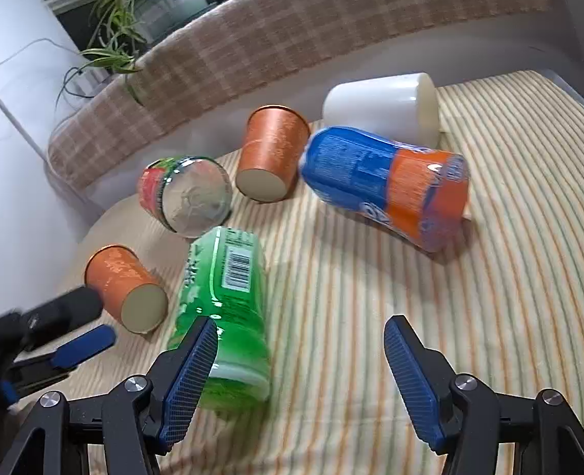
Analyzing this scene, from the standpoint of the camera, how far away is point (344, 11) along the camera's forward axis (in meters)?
0.31

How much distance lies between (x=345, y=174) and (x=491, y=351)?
0.474 feet

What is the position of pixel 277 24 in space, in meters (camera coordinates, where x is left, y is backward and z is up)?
(0.020, -0.330, 0.265)

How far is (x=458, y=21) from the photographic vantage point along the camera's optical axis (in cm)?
28.7

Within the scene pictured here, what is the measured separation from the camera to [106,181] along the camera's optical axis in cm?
56.6

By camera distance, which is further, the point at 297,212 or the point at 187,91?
the point at 187,91

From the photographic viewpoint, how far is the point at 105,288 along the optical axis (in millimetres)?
254

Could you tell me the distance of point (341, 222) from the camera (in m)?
0.26

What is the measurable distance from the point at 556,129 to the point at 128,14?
0.53 metres

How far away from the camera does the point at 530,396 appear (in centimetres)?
11.3

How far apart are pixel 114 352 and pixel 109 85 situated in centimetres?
40.7

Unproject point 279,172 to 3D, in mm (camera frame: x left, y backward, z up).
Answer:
(12, -283, 59)

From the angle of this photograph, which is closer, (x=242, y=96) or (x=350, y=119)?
(x=350, y=119)

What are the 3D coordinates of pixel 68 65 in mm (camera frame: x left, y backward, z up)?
(585, -576, 446)

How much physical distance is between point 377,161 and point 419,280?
3.21 inches

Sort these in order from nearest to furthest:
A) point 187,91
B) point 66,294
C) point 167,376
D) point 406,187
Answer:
point 167,376, point 66,294, point 406,187, point 187,91

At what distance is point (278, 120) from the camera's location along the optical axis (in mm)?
301

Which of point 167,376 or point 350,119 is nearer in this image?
point 167,376

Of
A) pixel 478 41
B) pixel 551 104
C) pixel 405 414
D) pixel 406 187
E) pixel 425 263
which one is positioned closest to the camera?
pixel 405 414

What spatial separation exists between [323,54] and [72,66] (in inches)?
27.30

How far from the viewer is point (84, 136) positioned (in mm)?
478

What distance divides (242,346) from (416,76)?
23.6cm

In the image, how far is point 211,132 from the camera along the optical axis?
1.541 feet
